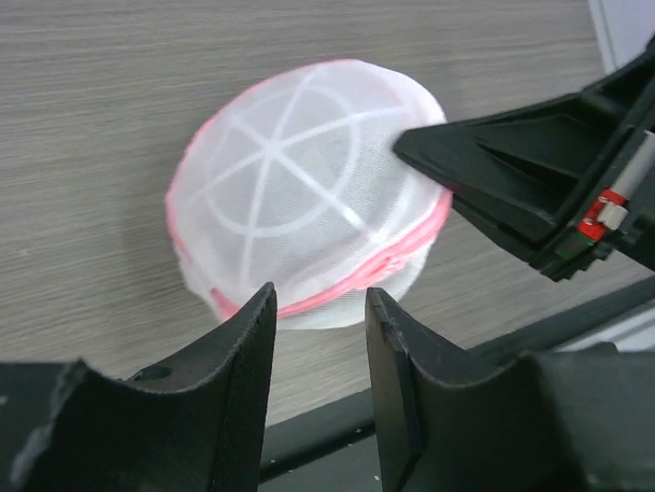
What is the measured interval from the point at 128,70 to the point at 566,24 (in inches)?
19.20

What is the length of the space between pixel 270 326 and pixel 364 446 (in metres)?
0.28

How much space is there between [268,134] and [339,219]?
63mm

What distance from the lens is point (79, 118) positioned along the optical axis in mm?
310

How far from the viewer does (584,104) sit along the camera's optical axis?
0.576 feet

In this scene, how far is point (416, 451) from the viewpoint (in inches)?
2.78

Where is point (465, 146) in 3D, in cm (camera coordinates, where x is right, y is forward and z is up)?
(6.2, 18.8, 4.4)

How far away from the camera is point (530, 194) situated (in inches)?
6.88

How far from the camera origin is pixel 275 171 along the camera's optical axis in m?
0.21

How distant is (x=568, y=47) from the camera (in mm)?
492

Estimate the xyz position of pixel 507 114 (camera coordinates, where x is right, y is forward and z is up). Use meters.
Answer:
(0.080, 0.185, 0.058)

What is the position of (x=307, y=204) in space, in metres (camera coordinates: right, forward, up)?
(-0.010, 0.203, 0.020)

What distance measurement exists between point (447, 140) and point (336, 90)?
6.7 centimetres

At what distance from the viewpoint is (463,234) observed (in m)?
0.42

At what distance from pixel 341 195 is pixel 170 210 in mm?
114

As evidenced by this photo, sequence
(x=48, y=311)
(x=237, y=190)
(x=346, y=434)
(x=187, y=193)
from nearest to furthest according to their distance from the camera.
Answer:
(x=237, y=190) → (x=187, y=193) → (x=48, y=311) → (x=346, y=434)

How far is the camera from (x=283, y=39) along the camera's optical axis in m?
0.37

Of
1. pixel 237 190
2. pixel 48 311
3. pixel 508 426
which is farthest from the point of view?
pixel 48 311

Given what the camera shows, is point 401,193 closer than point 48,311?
Yes

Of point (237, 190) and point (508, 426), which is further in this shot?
point (237, 190)

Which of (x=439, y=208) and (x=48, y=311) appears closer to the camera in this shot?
(x=439, y=208)

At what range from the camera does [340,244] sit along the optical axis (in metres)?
0.20

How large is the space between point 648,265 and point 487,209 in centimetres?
7.1
